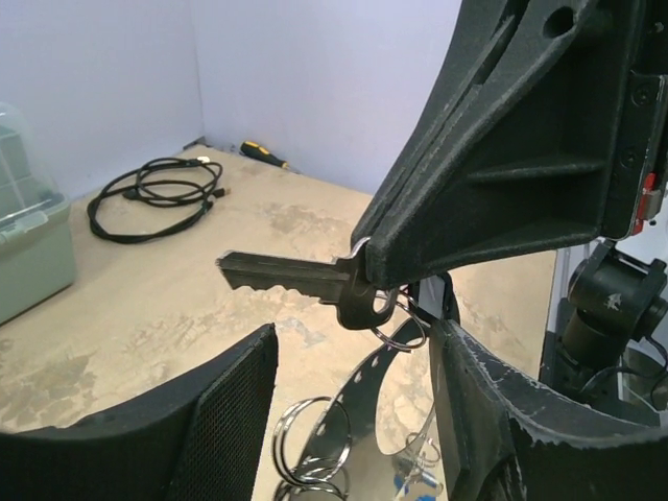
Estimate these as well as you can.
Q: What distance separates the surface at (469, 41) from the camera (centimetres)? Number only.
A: 13.0
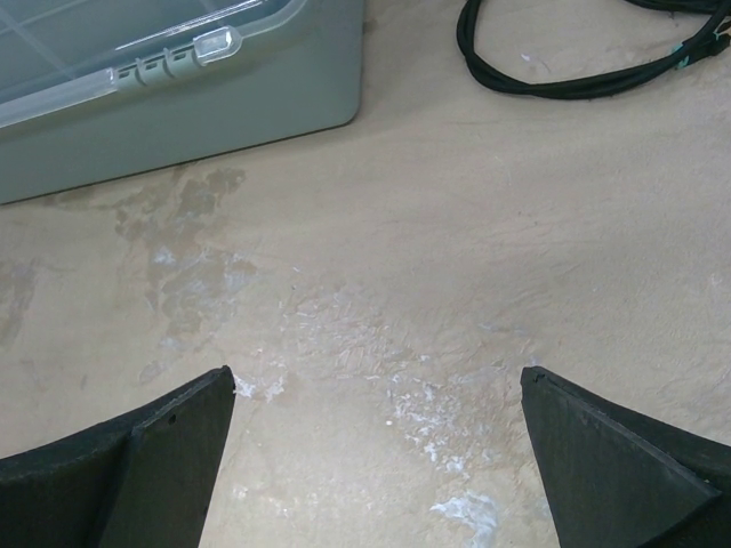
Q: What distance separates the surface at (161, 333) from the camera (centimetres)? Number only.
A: 36.0
